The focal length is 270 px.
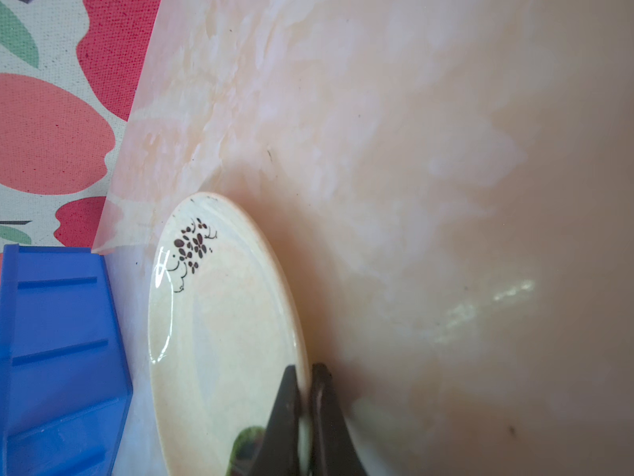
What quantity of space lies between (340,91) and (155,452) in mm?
289

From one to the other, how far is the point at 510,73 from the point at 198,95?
0.568 ft

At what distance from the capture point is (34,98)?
279 millimetres

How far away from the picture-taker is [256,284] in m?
0.123

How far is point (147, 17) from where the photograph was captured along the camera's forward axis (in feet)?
0.854

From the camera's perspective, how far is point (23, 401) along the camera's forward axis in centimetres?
21.4

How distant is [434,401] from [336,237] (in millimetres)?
53

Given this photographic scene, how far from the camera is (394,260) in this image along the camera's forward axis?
3.24 inches

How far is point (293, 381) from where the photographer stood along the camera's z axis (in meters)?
0.083

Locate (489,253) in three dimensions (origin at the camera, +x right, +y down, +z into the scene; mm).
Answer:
(41, 3, 66)

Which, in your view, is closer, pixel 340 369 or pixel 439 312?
pixel 439 312

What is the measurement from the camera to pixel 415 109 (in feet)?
0.254

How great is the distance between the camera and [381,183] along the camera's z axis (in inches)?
3.34

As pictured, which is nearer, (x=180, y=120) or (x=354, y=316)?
(x=354, y=316)

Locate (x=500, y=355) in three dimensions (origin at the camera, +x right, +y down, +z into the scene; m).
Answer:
(0.043, 0.026, 0.065)

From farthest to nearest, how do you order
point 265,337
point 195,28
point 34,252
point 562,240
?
point 34,252, point 195,28, point 265,337, point 562,240

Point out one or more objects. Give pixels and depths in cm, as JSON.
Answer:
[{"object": "bright blue rectangular plastic bin", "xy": [56, 350], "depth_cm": 25.0}]

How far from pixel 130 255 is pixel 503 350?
328 millimetres
